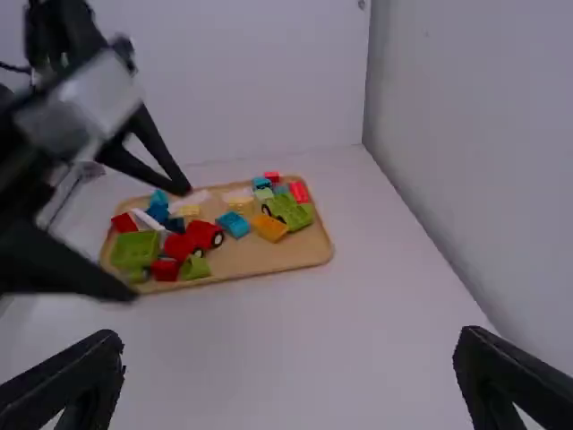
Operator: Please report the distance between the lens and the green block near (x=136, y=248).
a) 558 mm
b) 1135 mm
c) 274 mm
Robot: a) 558 mm
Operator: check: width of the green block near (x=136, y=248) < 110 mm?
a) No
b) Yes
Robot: b) Yes
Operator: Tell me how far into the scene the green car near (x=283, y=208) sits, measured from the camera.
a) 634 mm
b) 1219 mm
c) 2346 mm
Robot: a) 634 mm
